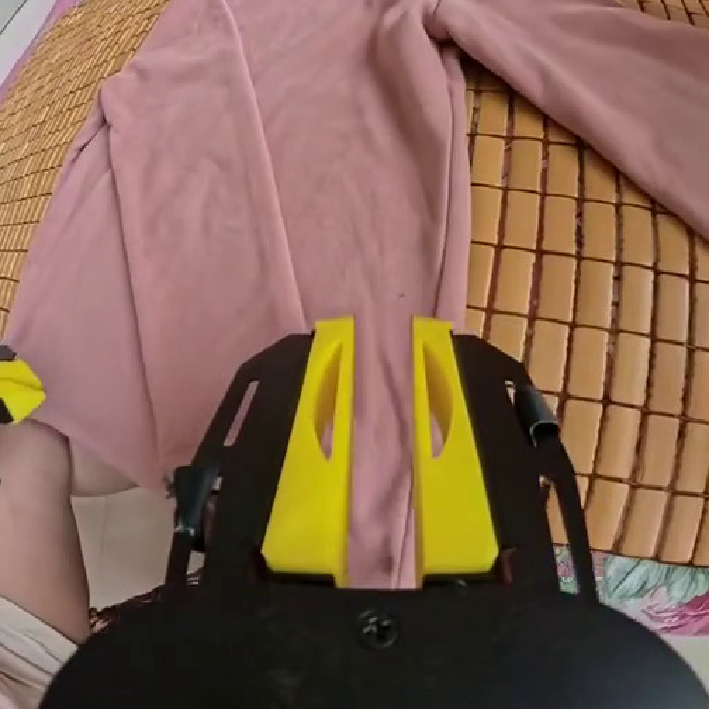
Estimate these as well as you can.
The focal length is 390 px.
**Question:** Is the camera more than 10 cm away from the spot at column 699, row 204?
**Answer:** Yes

**Question:** Of the spot at column 673, row 460 and the spot at column 139, row 6, which lies nearer to the camera?
**Answer:** spot at column 673, row 460

**Question:** Could you work out the distance between the spot at column 673, row 460 and the spot at column 526, row 101 (centimeters)?
**Answer:** 26.1

**Question:** please estimate depth for the spot at column 481, row 225
Answer in centimeters.
**Answer:** 23.5

**Question:** How much distance separates the camera from the spot at column 462, row 241 (centimeters)?
**Answer:** 23.4

**Question:** Is the spot at column 690, row 161 nearer the camera than the spot at column 526, row 101, or is it the reverse?
**Answer:** spot at column 690, row 161

